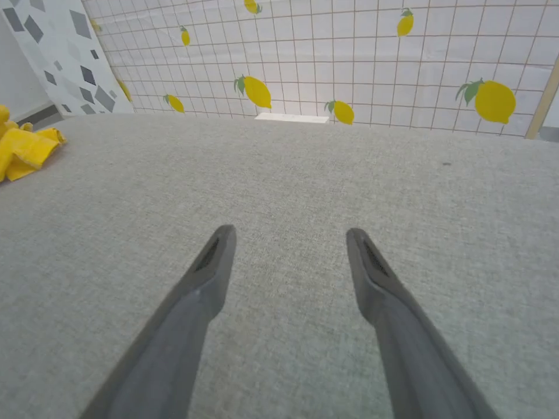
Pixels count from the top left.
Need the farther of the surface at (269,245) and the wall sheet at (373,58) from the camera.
The wall sheet at (373,58).
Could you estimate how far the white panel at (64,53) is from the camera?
107.3 cm.
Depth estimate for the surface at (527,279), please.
11.7 cm.
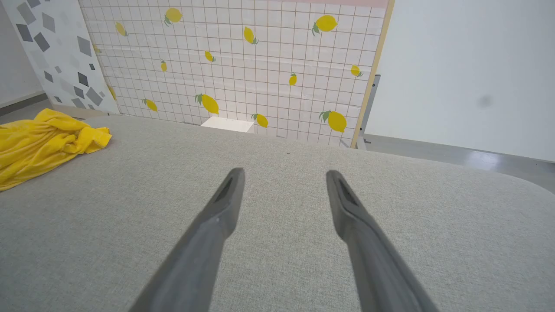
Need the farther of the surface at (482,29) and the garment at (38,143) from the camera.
The surface at (482,29).
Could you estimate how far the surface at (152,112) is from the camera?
113.9 cm.
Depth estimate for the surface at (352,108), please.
87.3 cm.
